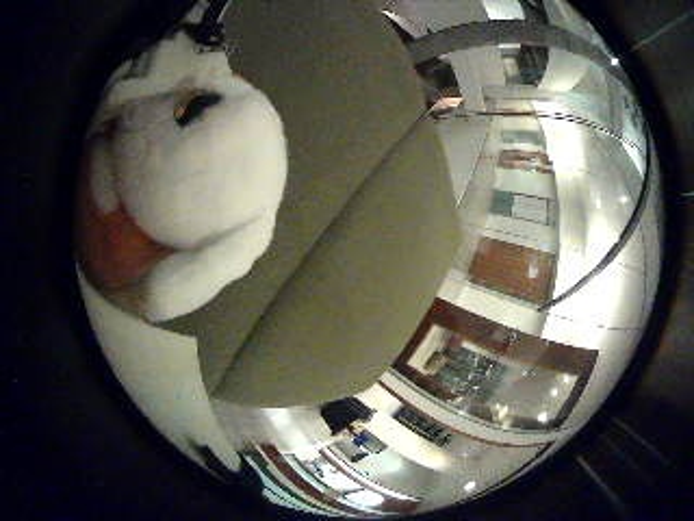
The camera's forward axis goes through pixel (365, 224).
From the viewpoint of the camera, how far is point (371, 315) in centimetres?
28.7

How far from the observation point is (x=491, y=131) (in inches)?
122.77

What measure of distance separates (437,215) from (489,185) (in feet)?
11.09

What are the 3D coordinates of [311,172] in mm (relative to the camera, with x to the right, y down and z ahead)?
(-57, -50, 159)

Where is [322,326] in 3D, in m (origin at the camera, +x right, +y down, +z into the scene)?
(-0.065, 0.156, 0.208)

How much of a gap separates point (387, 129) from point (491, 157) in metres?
4.12

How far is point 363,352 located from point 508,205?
4.37m

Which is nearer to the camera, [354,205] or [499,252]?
[354,205]

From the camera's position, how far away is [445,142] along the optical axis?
3.16 metres

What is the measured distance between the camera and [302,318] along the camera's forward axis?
0.601 feet

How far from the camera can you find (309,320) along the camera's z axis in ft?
0.62

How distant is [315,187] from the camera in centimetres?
16.6

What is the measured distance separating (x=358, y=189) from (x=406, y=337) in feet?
1.72

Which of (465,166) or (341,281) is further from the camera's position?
(465,166)

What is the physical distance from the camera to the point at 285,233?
0.15 meters

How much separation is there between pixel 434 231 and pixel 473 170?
2518 millimetres

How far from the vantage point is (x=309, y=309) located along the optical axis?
18.8 cm

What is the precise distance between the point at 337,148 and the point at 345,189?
0.163 feet

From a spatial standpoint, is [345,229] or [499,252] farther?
[499,252]

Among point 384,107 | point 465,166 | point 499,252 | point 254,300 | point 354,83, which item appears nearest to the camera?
point 254,300

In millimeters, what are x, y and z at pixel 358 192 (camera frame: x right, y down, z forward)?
(-10, -37, 209)

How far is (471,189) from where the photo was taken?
85.48 inches

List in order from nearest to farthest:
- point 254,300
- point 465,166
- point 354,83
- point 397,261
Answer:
point 254,300
point 354,83
point 397,261
point 465,166
